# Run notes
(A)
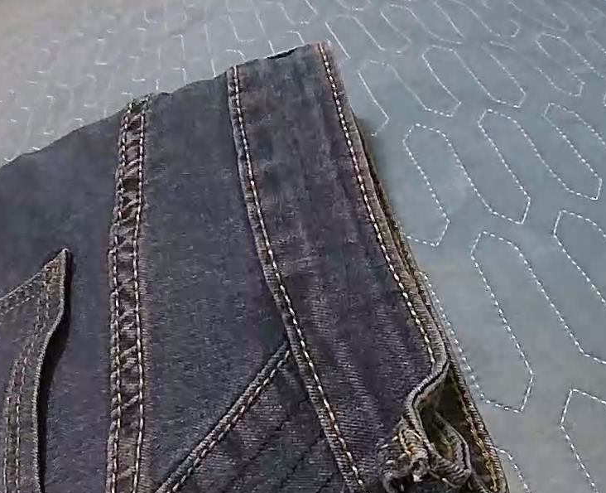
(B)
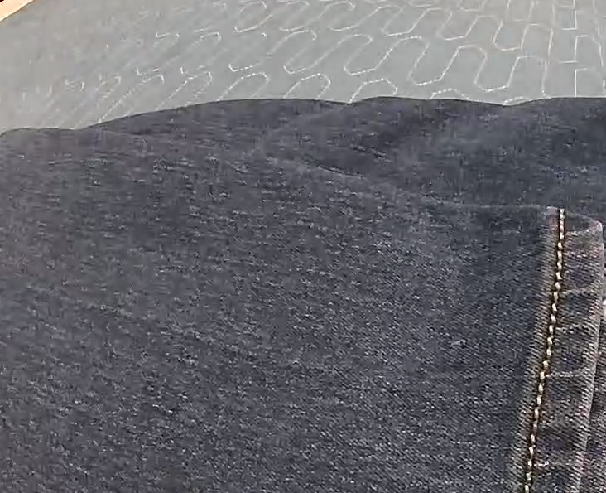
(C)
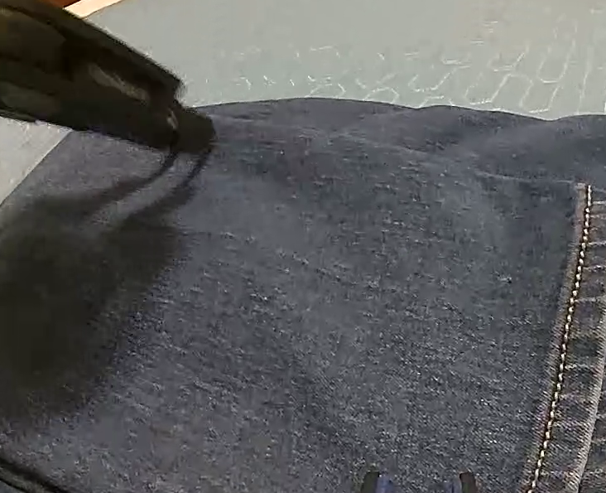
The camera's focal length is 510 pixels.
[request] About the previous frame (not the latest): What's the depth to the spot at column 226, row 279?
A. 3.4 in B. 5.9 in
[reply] B. 5.9 in
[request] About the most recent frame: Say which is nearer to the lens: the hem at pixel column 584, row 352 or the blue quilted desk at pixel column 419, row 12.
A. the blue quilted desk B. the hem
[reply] B. the hem
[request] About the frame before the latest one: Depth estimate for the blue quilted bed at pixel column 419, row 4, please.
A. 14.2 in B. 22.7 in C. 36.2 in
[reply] A. 14.2 in
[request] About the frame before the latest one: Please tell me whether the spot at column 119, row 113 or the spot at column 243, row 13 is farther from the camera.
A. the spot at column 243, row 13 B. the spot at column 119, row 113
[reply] A. the spot at column 243, row 13
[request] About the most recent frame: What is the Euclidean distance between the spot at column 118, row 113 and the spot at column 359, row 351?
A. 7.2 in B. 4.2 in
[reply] B. 4.2 in
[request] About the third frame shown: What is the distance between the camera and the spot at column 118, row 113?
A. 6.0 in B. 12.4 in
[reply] A. 6.0 in
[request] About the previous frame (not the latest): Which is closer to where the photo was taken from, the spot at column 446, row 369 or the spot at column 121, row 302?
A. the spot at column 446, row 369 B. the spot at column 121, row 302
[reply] A. the spot at column 446, row 369
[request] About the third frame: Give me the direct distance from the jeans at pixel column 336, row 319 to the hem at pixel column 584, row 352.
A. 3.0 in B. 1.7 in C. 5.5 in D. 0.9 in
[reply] A. 3.0 in
